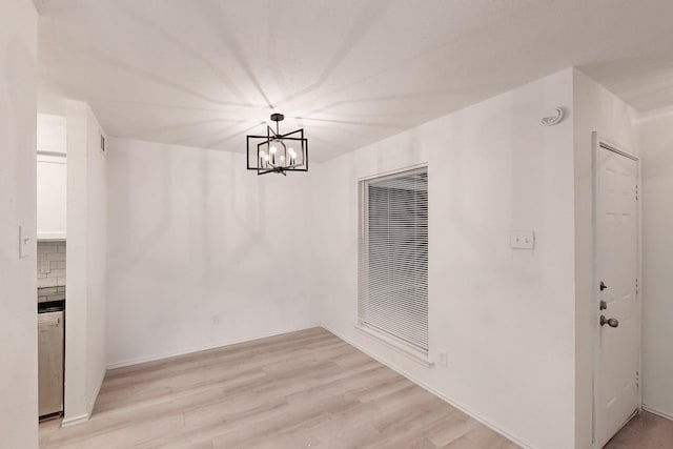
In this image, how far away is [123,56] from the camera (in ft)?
5.85

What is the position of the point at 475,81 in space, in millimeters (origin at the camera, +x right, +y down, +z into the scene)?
(958, -983, 2094)

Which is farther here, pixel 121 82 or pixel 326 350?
pixel 326 350

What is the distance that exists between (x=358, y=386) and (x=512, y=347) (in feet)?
4.83

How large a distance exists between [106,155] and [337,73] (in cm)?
286

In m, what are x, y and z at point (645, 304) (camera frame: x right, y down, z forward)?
(2.58, 0.67, 2.55)

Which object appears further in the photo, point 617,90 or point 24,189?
point 617,90

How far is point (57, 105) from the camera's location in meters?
2.48

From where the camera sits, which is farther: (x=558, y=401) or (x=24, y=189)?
(x=558, y=401)

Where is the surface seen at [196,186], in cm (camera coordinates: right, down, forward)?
(-177, -48, 384)

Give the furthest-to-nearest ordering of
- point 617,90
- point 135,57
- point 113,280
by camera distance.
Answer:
1. point 113,280
2. point 617,90
3. point 135,57

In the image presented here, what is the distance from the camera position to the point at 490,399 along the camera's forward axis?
7.77ft

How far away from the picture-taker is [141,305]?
3.54m

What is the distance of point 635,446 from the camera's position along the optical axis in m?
2.16

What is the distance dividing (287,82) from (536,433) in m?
2.94

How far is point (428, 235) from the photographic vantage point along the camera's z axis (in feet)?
9.64

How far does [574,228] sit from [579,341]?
2.34ft

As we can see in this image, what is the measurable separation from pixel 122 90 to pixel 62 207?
4.30ft

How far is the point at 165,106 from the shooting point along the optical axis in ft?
8.27

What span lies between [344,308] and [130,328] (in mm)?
2562

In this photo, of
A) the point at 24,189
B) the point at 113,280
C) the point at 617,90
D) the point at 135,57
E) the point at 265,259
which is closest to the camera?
the point at 24,189

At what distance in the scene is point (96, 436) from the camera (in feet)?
7.46

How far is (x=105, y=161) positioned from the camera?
3275 mm
